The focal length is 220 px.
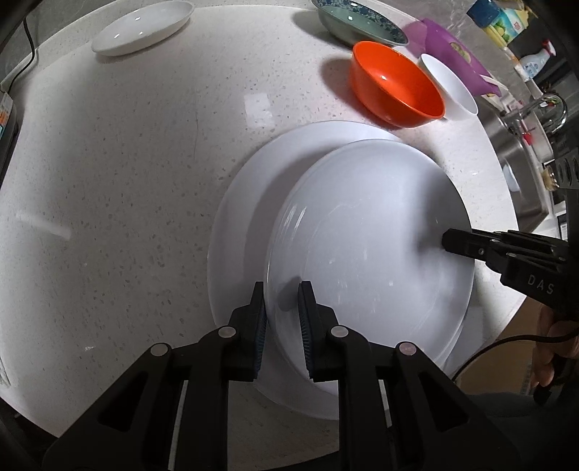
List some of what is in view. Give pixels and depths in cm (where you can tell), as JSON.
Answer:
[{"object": "sink", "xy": [521, 144]}, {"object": "white speckled counter", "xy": [126, 180], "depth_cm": 11.9}]

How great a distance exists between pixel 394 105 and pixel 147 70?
0.737 ft

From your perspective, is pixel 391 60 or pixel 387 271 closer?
pixel 387 271

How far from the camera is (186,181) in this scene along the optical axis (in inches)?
5.05

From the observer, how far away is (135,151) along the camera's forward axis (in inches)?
4.89

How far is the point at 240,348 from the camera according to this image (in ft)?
0.231

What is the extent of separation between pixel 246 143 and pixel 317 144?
0.161 ft

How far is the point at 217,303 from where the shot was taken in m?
0.115

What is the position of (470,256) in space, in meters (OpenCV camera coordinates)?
(0.143, 0.018, 0.124)

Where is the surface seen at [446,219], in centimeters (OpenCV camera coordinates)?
(13.3, -1.0, 14.5)

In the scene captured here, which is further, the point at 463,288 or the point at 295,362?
the point at 463,288

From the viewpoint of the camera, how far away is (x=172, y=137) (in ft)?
0.432

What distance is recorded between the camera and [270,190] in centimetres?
13.3

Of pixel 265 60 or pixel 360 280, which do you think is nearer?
pixel 360 280

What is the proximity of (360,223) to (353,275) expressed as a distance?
0.035 metres

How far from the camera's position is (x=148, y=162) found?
0.125 meters

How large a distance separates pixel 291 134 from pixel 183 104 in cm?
8.8

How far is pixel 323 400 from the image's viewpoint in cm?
11.2
